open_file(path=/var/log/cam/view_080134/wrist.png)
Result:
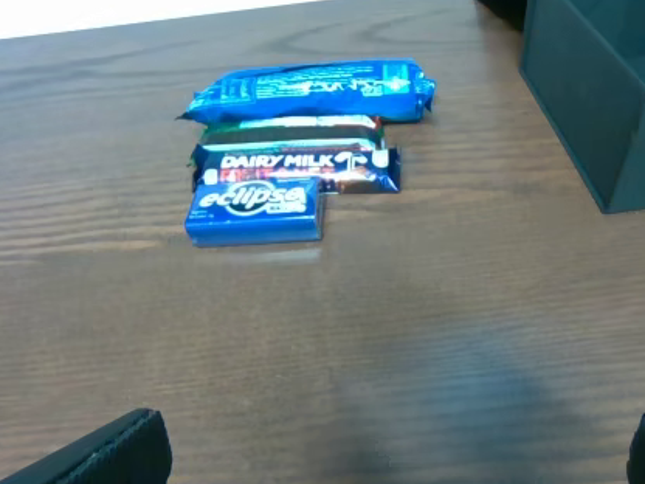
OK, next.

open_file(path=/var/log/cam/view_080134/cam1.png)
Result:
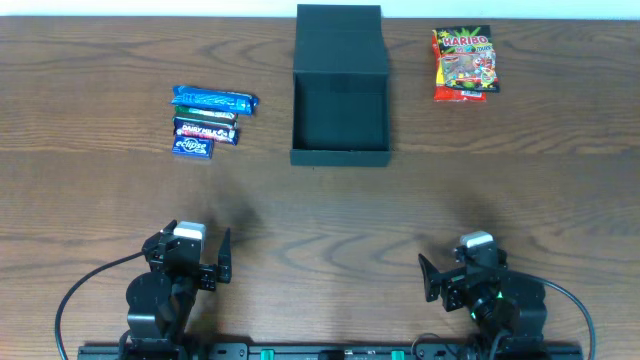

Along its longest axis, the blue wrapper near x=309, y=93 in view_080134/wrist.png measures 17.3 centimeters.
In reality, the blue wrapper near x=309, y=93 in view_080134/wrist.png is 3.7 centimeters wide.
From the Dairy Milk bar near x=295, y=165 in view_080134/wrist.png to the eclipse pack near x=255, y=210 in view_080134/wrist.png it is 4.8 centimeters.
